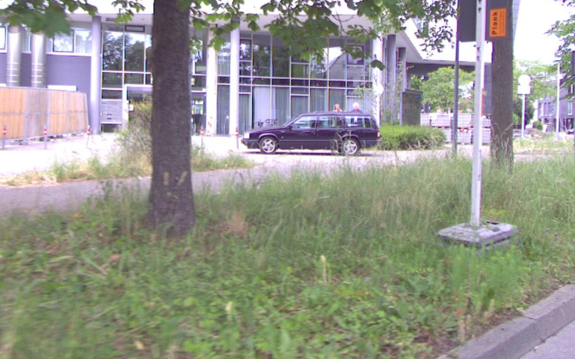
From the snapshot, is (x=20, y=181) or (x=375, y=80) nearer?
(x=20, y=181)

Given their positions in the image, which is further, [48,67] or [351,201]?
[48,67]

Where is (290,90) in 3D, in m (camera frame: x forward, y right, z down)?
(34.30, 0.16, -5.30)

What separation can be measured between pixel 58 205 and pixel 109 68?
1281 inches

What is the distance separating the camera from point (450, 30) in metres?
46.4

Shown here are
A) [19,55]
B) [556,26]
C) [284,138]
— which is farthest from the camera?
[556,26]

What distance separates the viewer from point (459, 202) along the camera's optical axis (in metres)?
6.23

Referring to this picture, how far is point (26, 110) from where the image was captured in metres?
20.6

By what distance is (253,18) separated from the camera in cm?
740

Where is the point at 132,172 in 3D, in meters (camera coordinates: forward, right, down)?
(5.18, -1.48, -0.06)

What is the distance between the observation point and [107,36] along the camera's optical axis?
3422 centimetres

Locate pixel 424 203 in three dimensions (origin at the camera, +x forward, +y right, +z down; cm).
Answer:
(659, 153, 25)

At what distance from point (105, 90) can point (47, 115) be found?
53.1 feet

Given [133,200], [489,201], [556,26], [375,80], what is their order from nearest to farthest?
[133,200] < [489,201] < [375,80] < [556,26]

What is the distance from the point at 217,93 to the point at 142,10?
270 inches

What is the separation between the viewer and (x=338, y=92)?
117 ft

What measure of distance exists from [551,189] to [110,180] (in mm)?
5098

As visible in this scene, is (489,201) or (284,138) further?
(284,138)

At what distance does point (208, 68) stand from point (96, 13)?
26.9 m

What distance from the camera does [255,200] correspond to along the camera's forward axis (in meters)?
6.93

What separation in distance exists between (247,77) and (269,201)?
88.6 feet

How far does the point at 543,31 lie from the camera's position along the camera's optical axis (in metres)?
40.7

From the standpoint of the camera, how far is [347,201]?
684cm
